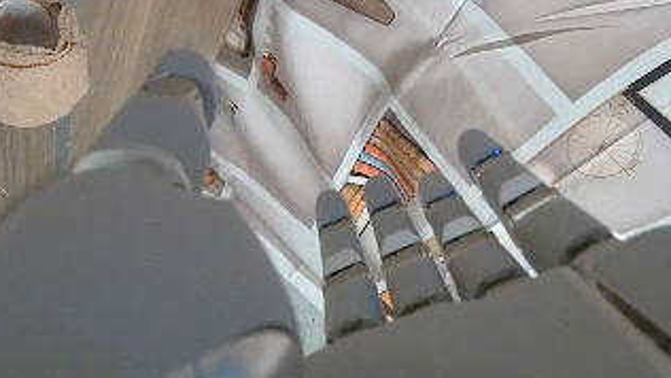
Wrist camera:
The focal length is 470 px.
(1) Is it the case that the point at [540, 151] lies farther from the camera than the wrap located at [5, 45]?
Solution: yep
(2) Kindly provide the distance between the point at [436, 45] and the wrap located at [5, 45]. Spell it out.
Solution: thirty-nine centimetres
(3) Taking 36 centimetres as the threshold, is the point at [236, 160] beyond it from the camera?
Solution: yep
(4) what is distance of the point at [102, 94] to the camera
Spell it out.
Solution: fifty-two centimetres
